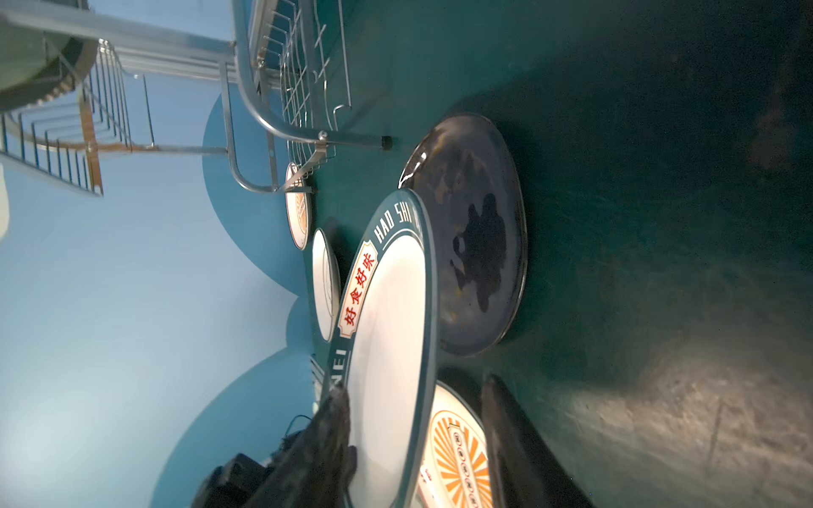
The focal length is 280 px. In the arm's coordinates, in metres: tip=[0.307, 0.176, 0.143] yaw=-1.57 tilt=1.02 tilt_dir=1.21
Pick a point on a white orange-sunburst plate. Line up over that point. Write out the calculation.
White orange-sunburst plate: at (453, 482)
Spot straight below the gripper: (418, 387)
Gap right in the picture: about -0.111 m, ignoring height (the point only appears right of the landing spot because of the viewpoint)
Gap up in the picture: about -0.223 m
Picture right, in the arm's axes = (cos(yaw), sin(yaw)) = (cos(-1.57), sin(-1.57)) = (0.001, -1.000)
Picture up, in the arm's axes = (-sin(yaw), cos(yaw)) = (1.000, 0.001)
Move = gap right * picture right + gap up * picture up = -0.111 * (0.001, -1.000) + (-0.223) * (1.000, 0.001) = (-0.223, 0.111) m
Goal = tip + move = (0.307, 0.176) + (-0.223, 0.111) = (0.084, 0.287) m
Length of the move = sqrt((-0.223)^2 + 0.111^2) = 0.249 m
Lined up before moving (within 0.02 m)? 0.249 >= 0.02, so no
